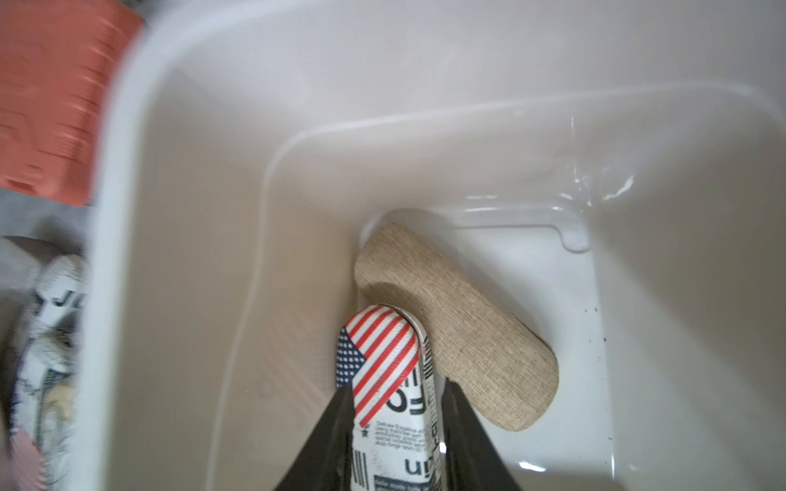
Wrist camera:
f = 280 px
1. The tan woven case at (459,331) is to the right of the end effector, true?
Yes
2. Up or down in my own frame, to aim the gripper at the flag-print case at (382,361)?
The gripper should go down.
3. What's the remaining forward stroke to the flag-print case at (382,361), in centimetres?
Looks like 6.2cm.
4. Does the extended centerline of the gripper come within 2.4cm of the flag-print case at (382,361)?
No
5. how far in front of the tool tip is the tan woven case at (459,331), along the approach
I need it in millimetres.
Approx. 78mm.
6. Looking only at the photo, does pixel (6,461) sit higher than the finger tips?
No.
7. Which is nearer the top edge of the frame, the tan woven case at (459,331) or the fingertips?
The tan woven case at (459,331) is closer to the top edge than the fingertips.
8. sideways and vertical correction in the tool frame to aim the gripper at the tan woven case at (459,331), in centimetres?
Move 4.4cm to the right and 4.2cm down.
